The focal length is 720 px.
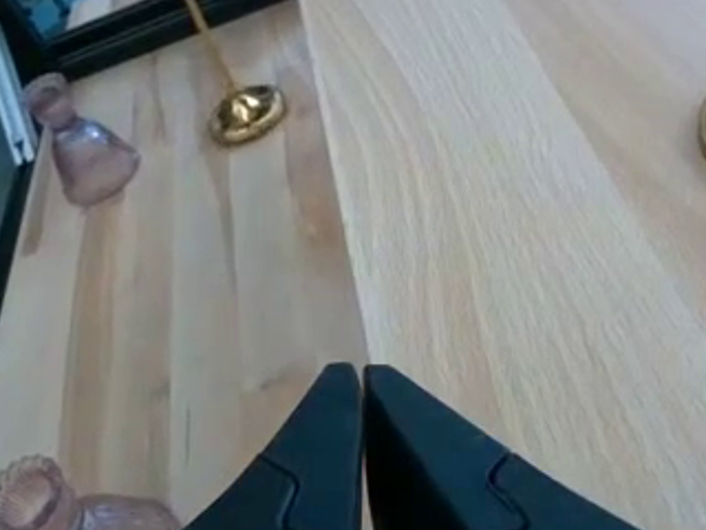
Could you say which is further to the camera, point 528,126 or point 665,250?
point 528,126

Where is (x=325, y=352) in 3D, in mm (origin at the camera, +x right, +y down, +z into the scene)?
(-16, 50, 409)

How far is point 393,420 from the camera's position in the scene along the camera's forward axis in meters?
0.085

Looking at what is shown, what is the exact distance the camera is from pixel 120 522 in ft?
1.098

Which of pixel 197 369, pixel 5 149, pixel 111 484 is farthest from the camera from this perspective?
pixel 5 149

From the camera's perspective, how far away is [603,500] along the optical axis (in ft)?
0.569

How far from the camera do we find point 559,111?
0.866 feet

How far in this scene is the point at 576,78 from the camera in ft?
0.894

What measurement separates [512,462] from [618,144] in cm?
19.4

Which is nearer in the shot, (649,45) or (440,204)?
(440,204)

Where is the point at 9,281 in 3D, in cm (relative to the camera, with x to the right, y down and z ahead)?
(-26.4, 1.3, 53.4)

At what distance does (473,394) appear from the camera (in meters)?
0.201

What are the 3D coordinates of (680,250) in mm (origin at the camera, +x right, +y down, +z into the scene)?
(94, -4, 212)

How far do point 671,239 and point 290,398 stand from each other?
0.772ft

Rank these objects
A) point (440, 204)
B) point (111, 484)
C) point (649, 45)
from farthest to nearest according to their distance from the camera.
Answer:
point (111, 484), point (649, 45), point (440, 204)

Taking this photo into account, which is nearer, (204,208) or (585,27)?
(585,27)

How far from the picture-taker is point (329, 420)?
83 millimetres

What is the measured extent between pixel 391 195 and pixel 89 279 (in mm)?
321

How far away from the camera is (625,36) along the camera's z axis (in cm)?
28.0

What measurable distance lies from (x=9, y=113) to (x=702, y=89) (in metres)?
0.583

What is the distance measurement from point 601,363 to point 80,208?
47.3 centimetres

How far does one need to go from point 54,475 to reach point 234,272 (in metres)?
0.198

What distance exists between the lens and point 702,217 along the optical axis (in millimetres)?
218
